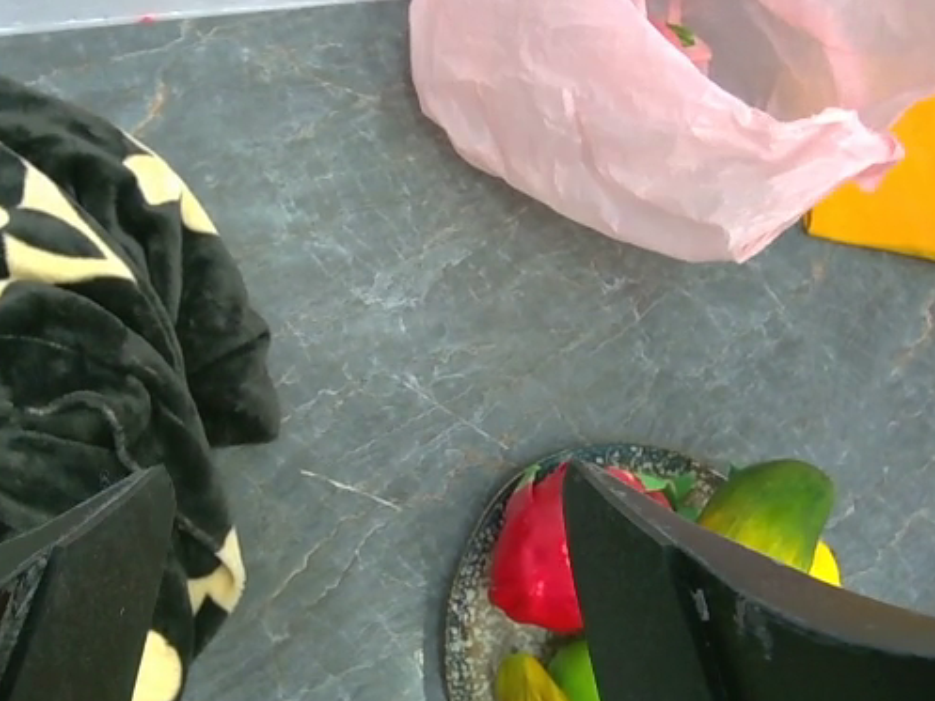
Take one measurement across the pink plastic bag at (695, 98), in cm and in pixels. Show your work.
Physical size ≈ 32.3 cm
Edges: (420, 98), (920, 98)
Size in the image = 920 - 420 = 500 px
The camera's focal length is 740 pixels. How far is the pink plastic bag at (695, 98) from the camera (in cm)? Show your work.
Distance from the camera = focal length * physical size / size in the image = 740 * 32.3 / 500 = 47.8 cm
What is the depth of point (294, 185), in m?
0.539
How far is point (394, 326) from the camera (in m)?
0.517
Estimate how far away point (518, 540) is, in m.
0.405
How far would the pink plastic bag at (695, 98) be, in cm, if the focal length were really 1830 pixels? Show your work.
Distance from the camera = focal length * physical size / size in the image = 1830 * 32.3 / 500 = 118.2 cm
